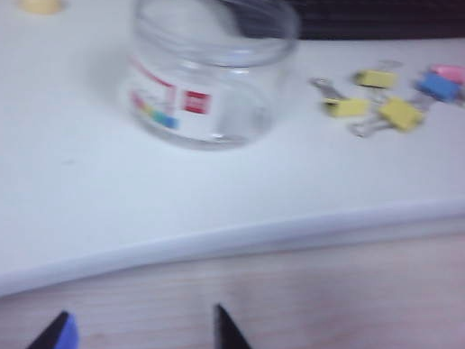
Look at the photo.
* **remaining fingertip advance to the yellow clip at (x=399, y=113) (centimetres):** 20.3
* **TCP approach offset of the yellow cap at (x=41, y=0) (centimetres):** 30.8
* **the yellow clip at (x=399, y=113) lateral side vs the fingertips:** right
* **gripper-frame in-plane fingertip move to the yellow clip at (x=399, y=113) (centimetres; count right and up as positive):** [15.8, -3.3]
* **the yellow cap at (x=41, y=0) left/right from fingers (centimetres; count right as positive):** -11.6
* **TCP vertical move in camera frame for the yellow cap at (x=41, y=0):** up
